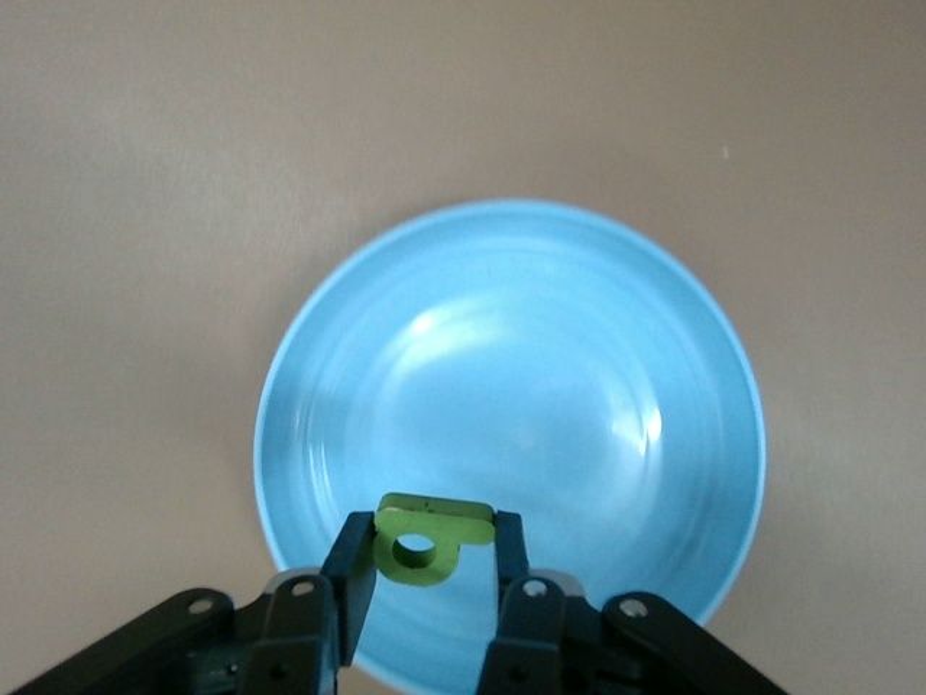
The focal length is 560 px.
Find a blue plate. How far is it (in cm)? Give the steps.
Location: (515, 355)
Edges: (271, 367), (763, 430)
Apparent size = √((763 − 271)² + (430 − 367)²) = 496 px
Real size ≈ 19.2 cm
Distance from the camera = focal length × real size / apparent size = 560 × 19.2 / 496 = 21.7 cm
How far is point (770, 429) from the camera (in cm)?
24.6
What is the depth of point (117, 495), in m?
0.238
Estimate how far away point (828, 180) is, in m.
0.243
